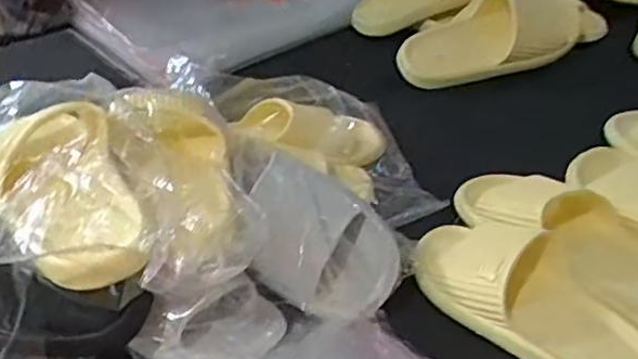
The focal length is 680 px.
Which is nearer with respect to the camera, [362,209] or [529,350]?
[529,350]

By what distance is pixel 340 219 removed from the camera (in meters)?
0.59

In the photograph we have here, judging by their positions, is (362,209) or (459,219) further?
(459,219)

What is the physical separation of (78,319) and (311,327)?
19.0 cm

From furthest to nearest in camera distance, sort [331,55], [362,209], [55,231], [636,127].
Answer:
1. [331,55]
2. [636,127]
3. [362,209]
4. [55,231]

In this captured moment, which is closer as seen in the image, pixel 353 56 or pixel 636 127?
pixel 636 127

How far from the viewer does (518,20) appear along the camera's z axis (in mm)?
966

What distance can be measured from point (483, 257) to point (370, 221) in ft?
0.33

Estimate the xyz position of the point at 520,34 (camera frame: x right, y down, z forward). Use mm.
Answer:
(276, -199, 967)

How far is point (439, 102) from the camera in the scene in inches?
37.76

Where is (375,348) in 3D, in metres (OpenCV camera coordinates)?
(0.045, 0.136, 0.549)

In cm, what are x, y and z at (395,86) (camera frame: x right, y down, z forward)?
(11.2, -13.7, 101.9)

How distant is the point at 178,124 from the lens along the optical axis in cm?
60.3

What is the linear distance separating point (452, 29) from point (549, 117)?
0.19 m

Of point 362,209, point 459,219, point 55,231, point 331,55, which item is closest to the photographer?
point 55,231

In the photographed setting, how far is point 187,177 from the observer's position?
1.840 feet

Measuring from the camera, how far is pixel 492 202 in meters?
0.68

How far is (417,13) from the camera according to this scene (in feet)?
3.42

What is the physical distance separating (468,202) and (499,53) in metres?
0.31

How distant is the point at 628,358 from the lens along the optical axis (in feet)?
1.82

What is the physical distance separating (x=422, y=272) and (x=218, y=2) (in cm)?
74.9

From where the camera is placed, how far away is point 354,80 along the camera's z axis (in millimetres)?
1028

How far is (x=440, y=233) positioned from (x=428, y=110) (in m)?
0.33
